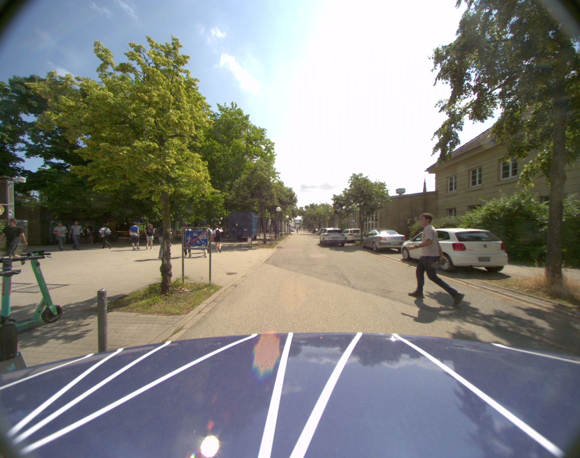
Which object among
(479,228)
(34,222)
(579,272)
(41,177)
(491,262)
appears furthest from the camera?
(41,177)

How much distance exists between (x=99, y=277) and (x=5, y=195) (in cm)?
889

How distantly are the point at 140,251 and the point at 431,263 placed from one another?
51.1 ft

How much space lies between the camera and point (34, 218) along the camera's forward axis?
54.7 ft

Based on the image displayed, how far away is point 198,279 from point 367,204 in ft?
48.3

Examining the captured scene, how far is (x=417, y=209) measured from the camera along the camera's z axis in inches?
844

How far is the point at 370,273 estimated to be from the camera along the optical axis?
7.43 meters

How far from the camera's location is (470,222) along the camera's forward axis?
10.7 meters

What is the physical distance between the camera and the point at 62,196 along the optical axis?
1708cm

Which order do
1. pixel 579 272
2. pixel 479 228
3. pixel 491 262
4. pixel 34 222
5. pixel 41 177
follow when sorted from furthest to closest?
pixel 41 177 → pixel 34 222 → pixel 479 228 → pixel 579 272 → pixel 491 262

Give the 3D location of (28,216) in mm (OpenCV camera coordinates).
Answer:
(-21550, -1236, 16694)

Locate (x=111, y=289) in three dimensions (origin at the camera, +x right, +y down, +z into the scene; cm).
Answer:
(-489, 157, 554)

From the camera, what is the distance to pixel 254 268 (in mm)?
8829

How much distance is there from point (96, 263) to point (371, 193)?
58.2 feet

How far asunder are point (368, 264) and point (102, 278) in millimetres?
10097

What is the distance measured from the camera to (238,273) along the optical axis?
7.81 meters

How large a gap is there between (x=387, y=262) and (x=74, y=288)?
11.3 m

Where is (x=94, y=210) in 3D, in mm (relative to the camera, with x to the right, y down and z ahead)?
(-17236, -1828, 17865)

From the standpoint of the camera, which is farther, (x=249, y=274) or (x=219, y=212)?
(x=219, y=212)

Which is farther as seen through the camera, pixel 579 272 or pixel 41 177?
pixel 41 177

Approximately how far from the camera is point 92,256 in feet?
35.6

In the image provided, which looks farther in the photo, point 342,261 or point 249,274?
point 342,261

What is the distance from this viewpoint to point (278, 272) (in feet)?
26.7
